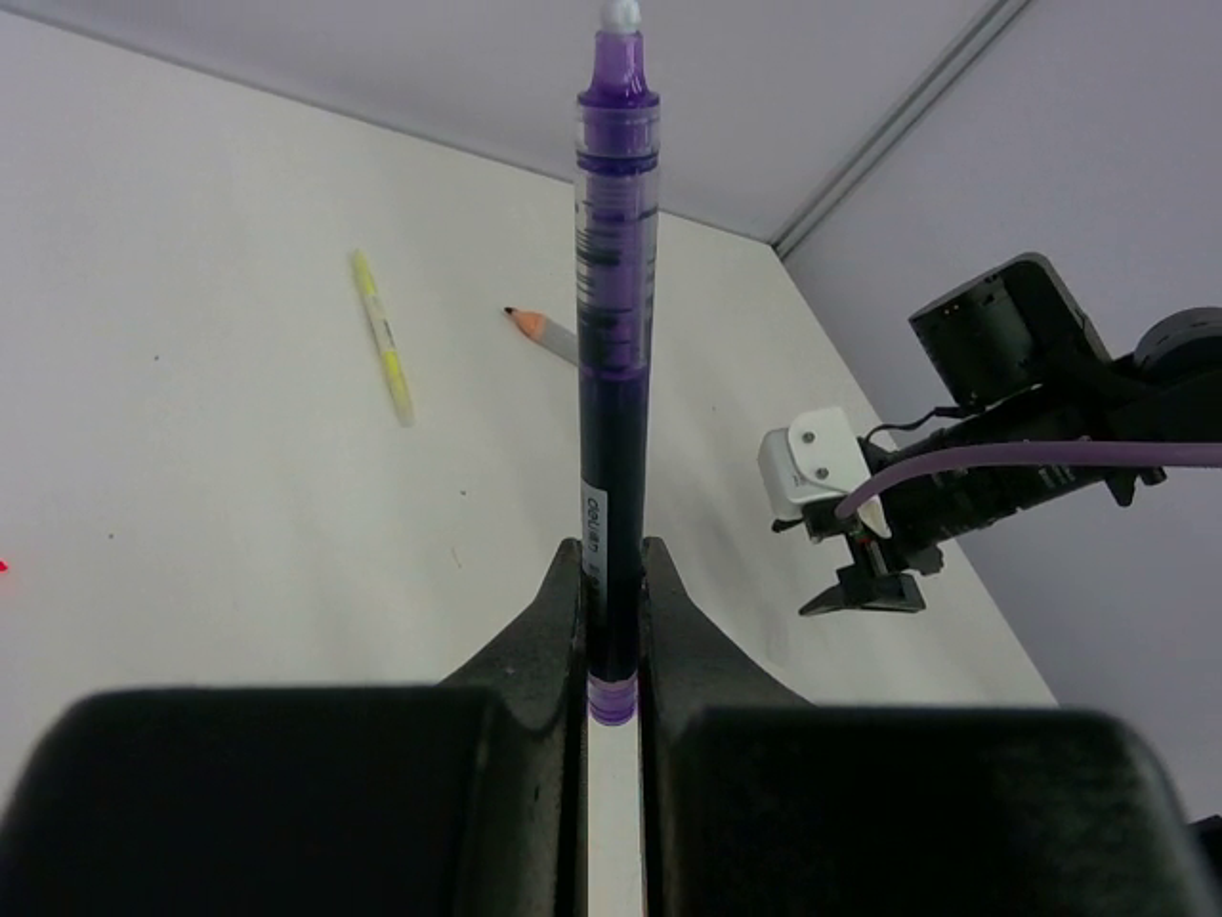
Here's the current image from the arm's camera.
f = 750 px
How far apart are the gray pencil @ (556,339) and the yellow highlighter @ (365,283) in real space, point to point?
Estimated: 146 mm.
